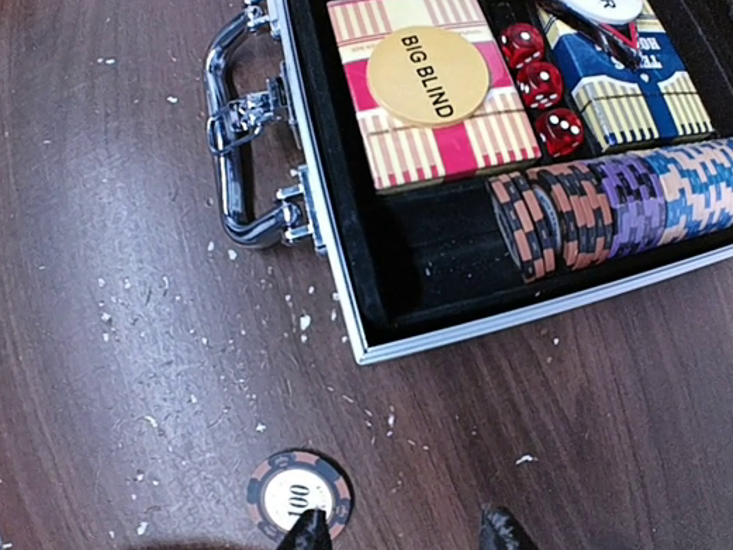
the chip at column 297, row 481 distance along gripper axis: 2 in
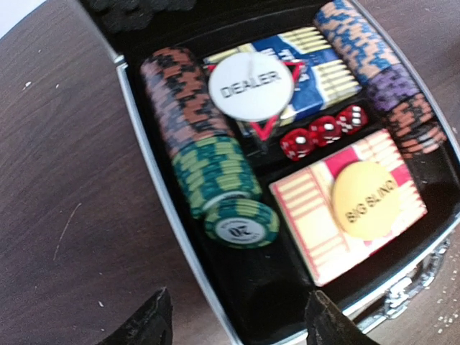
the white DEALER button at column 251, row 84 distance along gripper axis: 3 in
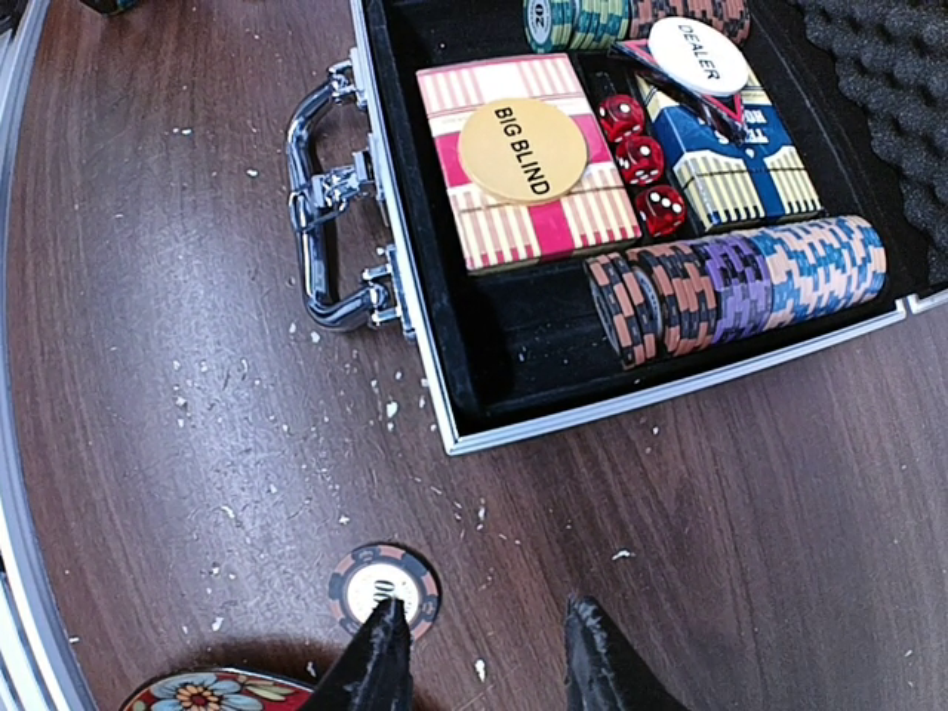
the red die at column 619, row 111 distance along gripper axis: 6 in
